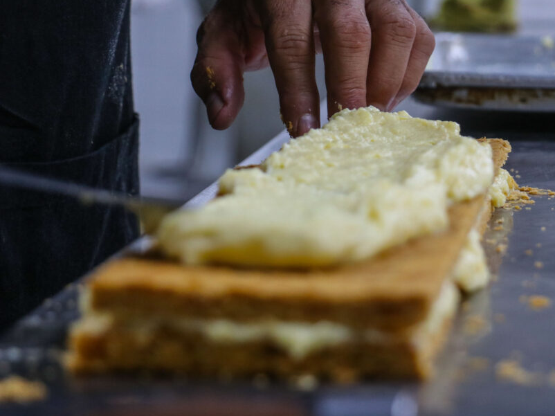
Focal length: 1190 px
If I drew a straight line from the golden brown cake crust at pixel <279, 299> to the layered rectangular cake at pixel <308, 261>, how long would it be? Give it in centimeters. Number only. 2.6
